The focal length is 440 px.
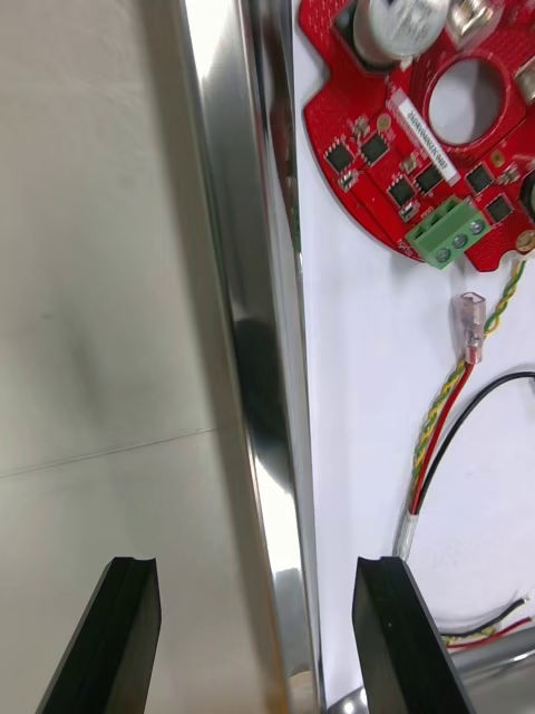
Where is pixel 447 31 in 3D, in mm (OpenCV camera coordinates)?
(44, -76, 102)

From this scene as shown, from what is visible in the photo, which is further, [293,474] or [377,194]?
[293,474]

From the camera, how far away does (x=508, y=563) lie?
202 millimetres

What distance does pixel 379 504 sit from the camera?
166mm

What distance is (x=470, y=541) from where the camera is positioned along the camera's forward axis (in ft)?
0.617

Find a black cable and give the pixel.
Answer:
(475,399)

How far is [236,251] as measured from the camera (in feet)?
0.361

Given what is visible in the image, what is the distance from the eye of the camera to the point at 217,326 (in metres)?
0.124

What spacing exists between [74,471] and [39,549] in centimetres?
3.1

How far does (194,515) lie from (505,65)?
0.156m

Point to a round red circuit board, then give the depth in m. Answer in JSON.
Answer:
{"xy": [424, 134], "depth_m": 0.112}

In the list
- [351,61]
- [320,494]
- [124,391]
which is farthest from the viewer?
[320,494]

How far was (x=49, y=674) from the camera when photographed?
0.160 metres

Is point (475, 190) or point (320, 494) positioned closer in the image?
point (475, 190)

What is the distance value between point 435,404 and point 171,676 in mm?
151

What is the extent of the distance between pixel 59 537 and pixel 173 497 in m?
0.037

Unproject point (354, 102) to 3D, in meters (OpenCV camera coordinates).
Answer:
(0.024, -0.063, 0.108)

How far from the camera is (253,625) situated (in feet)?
0.581

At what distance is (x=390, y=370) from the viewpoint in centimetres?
14.3
